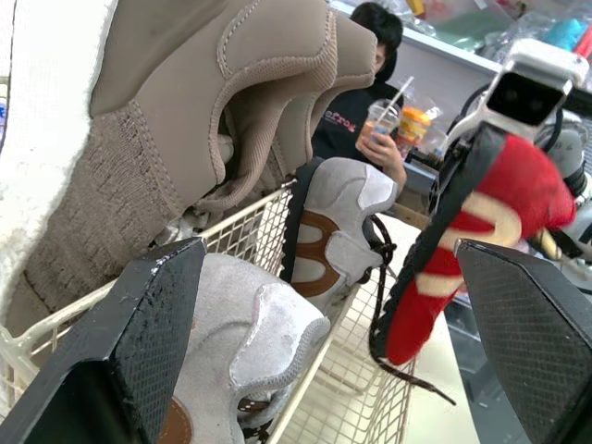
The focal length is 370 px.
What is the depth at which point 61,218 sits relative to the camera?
13.2 cm

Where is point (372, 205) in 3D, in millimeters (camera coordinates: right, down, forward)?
(46, -10, 226)

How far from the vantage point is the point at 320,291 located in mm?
242

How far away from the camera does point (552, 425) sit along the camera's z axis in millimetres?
64

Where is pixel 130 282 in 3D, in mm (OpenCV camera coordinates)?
(-32, 11, 69)

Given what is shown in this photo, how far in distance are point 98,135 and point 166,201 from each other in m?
0.032

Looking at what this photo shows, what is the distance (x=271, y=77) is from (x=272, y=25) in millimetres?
16

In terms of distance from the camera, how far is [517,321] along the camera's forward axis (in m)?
0.074

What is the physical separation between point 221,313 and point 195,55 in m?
0.085

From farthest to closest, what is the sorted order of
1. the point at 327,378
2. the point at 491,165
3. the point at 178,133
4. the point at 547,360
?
the point at 327,378, the point at 491,165, the point at 178,133, the point at 547,360

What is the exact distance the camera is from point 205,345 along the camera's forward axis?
0.120 m

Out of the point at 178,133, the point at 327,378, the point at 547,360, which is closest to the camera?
the point at 547,360

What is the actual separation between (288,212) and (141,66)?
0.467ft

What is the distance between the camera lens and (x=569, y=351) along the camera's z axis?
0.198 feet

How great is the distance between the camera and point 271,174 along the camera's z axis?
0.230 metres

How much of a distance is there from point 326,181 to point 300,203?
2.3 centimetres

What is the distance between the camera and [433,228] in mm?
197

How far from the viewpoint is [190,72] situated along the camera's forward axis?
0.387 feet

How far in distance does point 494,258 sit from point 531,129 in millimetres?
210

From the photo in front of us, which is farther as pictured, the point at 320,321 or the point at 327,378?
the point at 327,378

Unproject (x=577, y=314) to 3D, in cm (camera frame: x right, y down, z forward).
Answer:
(4.8, 1.5, 6.1)

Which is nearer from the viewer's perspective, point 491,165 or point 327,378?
point 491,165

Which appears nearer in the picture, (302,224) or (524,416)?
(524,416)
